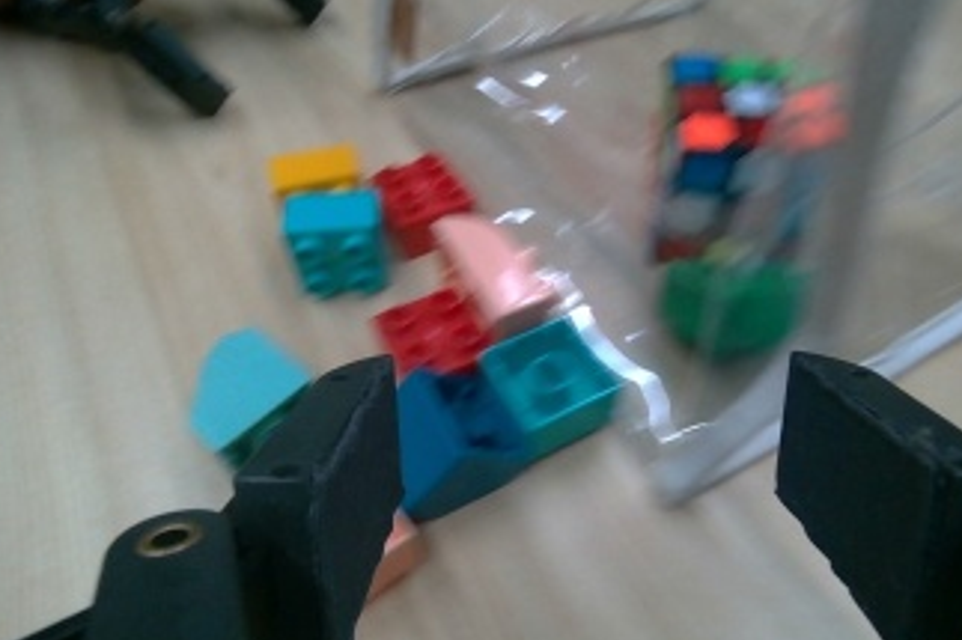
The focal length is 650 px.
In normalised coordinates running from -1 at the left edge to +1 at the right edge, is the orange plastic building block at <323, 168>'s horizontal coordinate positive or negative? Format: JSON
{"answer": "negative"}
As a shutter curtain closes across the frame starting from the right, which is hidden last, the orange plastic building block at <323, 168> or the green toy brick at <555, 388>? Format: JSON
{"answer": "the orange plastic building block"}
